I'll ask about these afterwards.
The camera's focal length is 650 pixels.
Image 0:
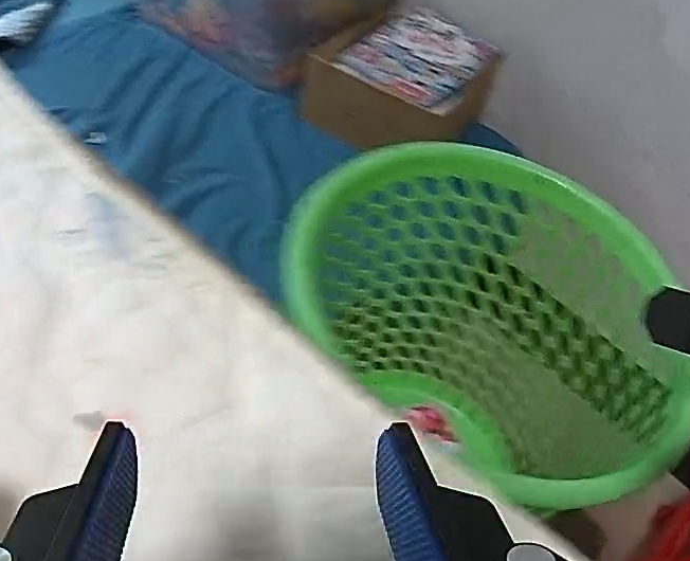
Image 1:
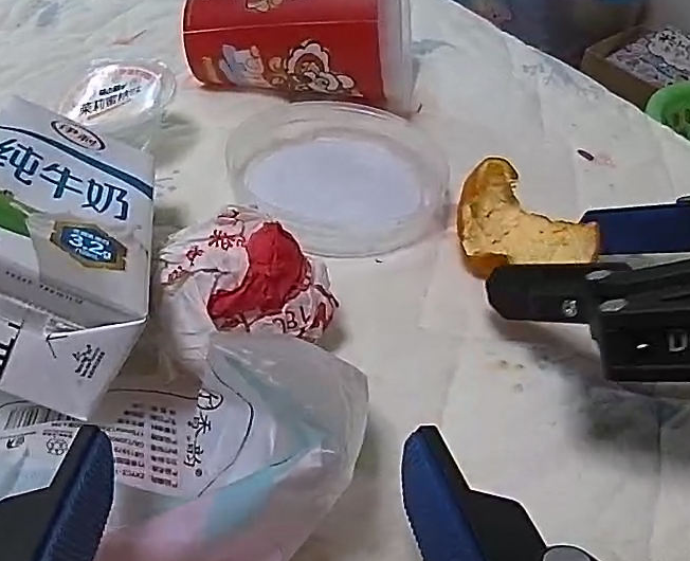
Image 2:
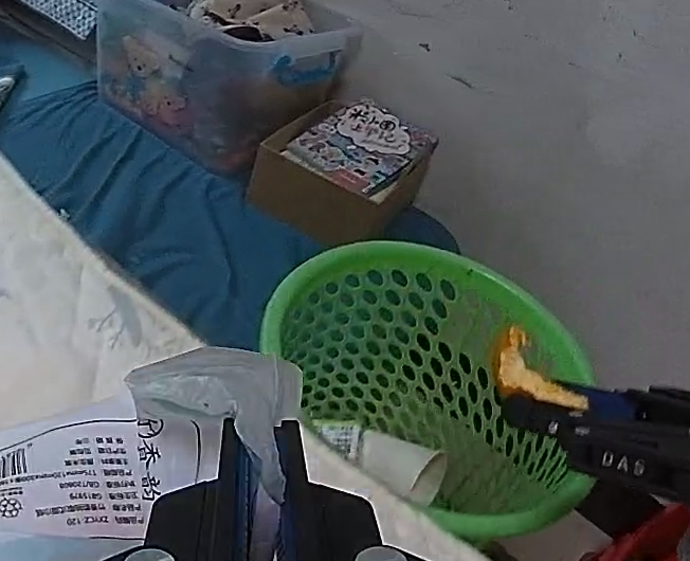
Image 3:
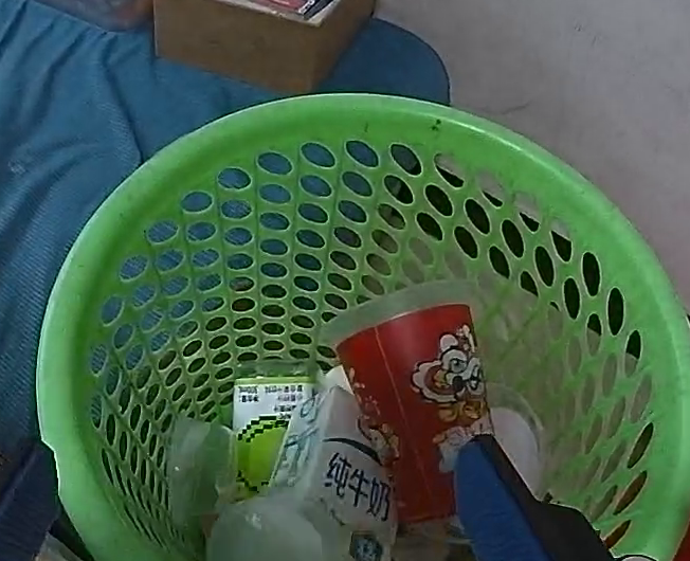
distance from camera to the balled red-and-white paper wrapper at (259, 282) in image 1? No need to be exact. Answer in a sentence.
Judging by eye, the balled red-and-white paper wrapper at (259, 282) in image 1 is 18 cm from the camera.
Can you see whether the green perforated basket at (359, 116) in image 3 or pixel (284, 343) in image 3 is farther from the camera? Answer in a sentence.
Of the green perforated basket at (359, 116) in image 3 and pixel (284, 343) in image 3, the more remote from the camera is pixel (284, 343) in image 3.
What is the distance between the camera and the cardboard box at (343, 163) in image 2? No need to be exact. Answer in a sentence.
The cardboard box at (343, 163) in image 2 lies at roughly 105 cm from the camera.
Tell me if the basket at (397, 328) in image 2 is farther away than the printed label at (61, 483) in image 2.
yep
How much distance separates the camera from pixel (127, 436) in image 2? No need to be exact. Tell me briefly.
Pixel (127, 436) in image 2 is at a depth of 13 cm.
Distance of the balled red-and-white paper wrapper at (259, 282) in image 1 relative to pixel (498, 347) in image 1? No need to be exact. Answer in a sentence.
From pixel (498, 347) in image 1 to the balled red-and-white paper wrapper at (259, 282) in image 1 it is 9 cm.
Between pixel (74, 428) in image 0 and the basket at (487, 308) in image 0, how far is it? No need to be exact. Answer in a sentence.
In the real scene, the basket at (487, 308) in image 0 and pixel (74, 428) in image 0 are separated by 39 cm, point to point.
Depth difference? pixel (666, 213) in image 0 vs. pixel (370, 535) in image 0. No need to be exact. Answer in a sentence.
Along the optical axis, pixel (666, 213) in image 0 lies beyond pixel (370, 535) in image 0 by 71 cm.
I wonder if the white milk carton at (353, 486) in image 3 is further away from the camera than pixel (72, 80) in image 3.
nope
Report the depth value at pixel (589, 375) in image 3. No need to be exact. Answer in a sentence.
Looking through the camera, pixel (589, 375) in image 3 is about 32 cm away.
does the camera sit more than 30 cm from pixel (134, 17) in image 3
yep
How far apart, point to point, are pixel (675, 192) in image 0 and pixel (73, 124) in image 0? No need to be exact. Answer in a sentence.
The straight-line distance between pixel (675, 192) in image 0 and pixel (73, 124) in image 0 is 89 cm.
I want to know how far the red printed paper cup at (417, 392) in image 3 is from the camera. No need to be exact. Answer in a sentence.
The range from the camera to the red printed paper cup at (417, 392) in image 3 is 32 cm.
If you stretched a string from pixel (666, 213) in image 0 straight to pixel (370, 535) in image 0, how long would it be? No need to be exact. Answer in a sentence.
The distance separating pixel (666, 213) in image 0 and pixel (370, 535) in image 0 is roughly 88 cm.
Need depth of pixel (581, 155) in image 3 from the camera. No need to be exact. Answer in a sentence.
The distance from the camera to pixel (581, 155) in image 3 is 88 cm.
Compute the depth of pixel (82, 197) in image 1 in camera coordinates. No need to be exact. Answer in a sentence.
The picture puts pixel (82, 197) in image 1 at a depth of 18 cm.
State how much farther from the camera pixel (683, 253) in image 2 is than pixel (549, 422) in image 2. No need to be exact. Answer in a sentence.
From the viewpoint, pixel (683, 253) in image 2 is farther than pixel (549, 422) in image 2 by approximately 63 cm.
